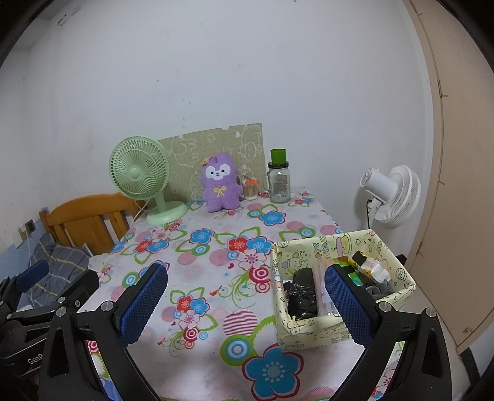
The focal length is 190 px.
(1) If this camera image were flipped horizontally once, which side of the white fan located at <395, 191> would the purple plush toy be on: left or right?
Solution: right
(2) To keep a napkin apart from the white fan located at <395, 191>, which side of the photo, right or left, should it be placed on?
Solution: left
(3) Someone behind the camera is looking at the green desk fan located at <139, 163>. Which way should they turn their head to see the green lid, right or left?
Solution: right
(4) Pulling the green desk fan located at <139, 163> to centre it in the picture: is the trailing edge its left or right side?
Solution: left
